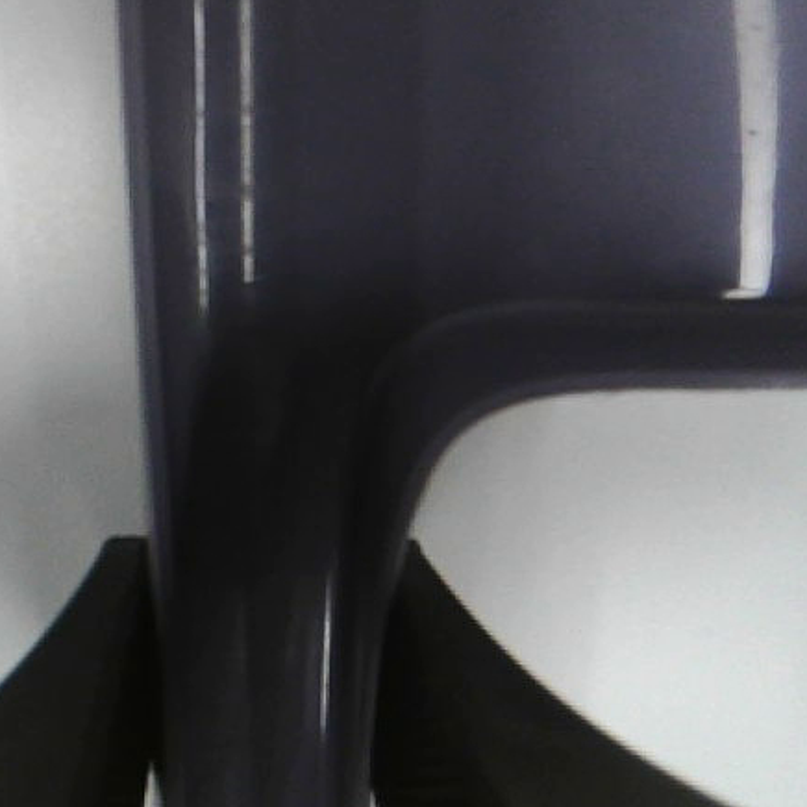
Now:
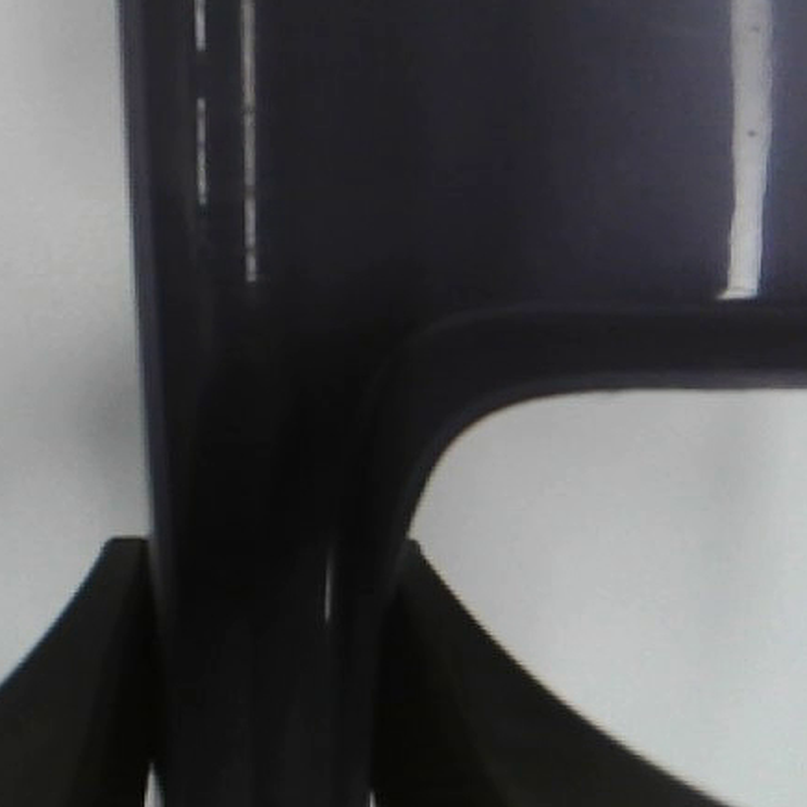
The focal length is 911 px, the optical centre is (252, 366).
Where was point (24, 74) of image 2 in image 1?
out of view
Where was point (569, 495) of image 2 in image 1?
[640, 491]
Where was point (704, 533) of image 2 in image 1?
[805, 540]
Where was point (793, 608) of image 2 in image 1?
out of view
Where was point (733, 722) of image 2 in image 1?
out of view
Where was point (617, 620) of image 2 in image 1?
[684, 644]
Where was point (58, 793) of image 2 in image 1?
on the gripper
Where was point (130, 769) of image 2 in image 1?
on the gripper
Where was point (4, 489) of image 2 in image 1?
out of view
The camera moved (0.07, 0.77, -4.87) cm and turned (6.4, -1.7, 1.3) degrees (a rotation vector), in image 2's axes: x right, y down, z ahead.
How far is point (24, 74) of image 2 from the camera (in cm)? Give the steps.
In image 1: out of view, so can't triangulate
Depth ≈ 16.1 cm
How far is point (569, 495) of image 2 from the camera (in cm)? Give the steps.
In image 1: (640, 491)
Lens distortion: small
Corrected for the turn = (640, 491) rotated by (-6.4, 1.7, -1.3) degrees = (685, 590)
Parallax in x = 685 − 569 = 116 px
Pixels from centre = 685 − 252 = 433 px
Depth = (focal length × move right − pixels from centre × move ahead) ÷ parallax = (911 × 0.07 − 433 × (-4.87)) ÷ 116 = (63.77 − (-2108.71)) ÷ 116 = 2172.48 ÷ 116 = 18.7 cm
